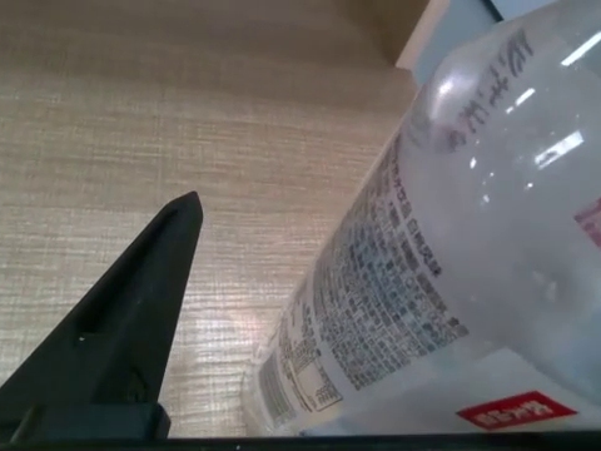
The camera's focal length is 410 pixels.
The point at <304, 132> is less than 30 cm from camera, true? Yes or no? yes
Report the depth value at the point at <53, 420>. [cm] 6.5 cm
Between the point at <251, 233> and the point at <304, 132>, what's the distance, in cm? 7.3 cm
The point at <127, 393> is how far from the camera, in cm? 8.0 cm
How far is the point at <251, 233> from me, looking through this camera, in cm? 19.1 cm
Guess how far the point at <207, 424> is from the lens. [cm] 15.2 cm
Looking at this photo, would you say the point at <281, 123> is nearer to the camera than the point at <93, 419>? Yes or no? no
